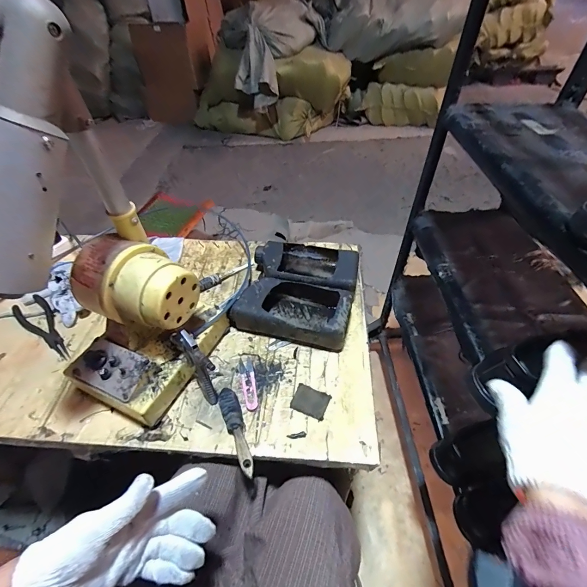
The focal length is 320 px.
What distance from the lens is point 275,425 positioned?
0.497 m

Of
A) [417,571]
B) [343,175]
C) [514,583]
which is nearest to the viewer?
[514,583]

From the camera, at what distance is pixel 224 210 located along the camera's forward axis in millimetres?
1782

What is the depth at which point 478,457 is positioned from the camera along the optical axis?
1.836 feet

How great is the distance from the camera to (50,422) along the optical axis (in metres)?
0.515

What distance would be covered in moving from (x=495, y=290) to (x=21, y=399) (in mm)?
849

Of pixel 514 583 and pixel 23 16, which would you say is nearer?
pixel 514 583

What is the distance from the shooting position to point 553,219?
35.1 cm

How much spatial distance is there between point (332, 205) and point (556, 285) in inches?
62.01

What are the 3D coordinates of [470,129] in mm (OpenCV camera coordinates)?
(281, -261, 511)

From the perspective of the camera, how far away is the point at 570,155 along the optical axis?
440 mm

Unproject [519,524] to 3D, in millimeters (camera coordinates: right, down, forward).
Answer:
(177, 181, 250)

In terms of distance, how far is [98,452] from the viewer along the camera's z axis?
514 mm

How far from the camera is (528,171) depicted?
40.7 centimetres

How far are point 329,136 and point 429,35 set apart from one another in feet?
2.882

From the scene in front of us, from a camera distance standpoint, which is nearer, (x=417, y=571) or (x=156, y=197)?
(x=417, y=571)

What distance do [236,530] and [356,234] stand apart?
56.49 inches

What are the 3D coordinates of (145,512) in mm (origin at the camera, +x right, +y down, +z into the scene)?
(-146, 215, 318)

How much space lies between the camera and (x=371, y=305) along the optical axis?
1.294 m

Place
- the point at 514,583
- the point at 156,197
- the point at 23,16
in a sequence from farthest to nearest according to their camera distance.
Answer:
the point at 156,197 > the point at 23,16 > the point at 514,583

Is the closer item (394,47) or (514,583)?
(514,583)

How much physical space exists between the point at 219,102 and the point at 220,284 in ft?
7.723

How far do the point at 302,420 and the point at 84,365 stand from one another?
0.344m
